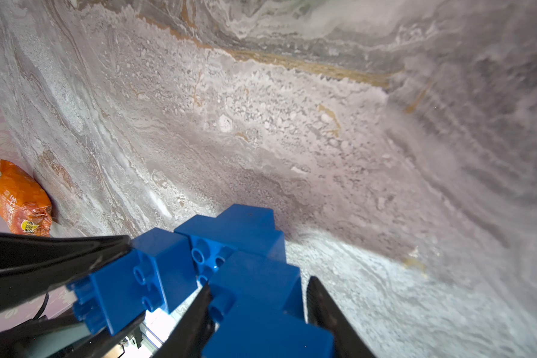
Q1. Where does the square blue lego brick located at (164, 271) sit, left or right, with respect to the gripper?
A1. left

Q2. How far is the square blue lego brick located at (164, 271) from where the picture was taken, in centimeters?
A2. 9.9 centimetres

